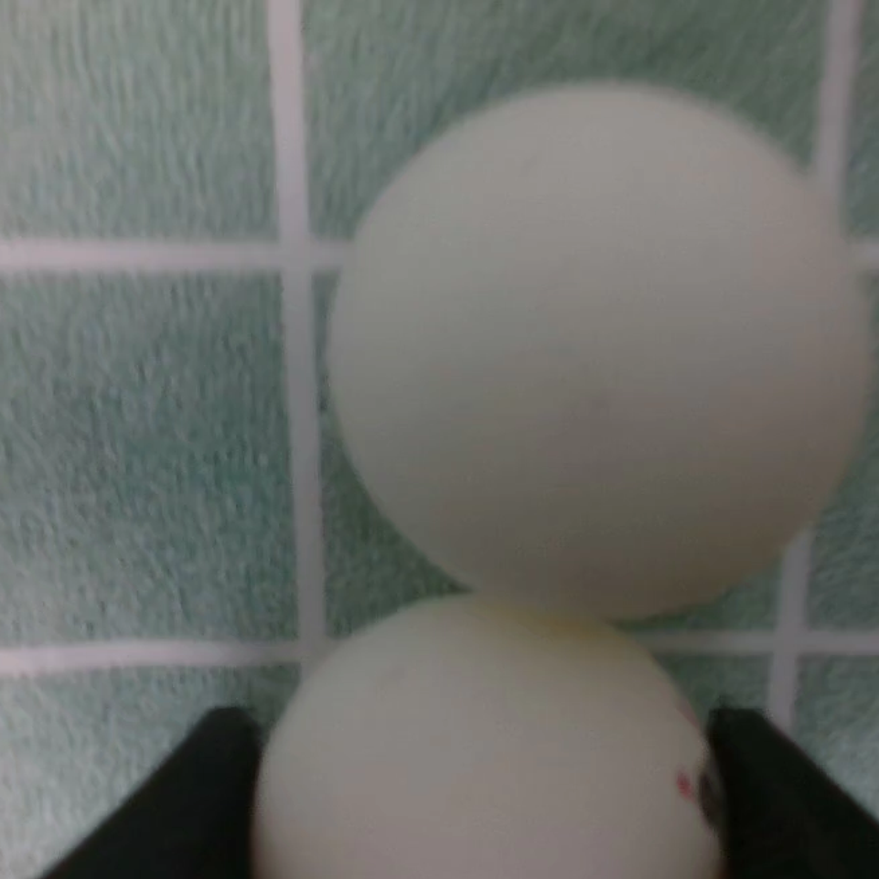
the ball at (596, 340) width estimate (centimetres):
4.3
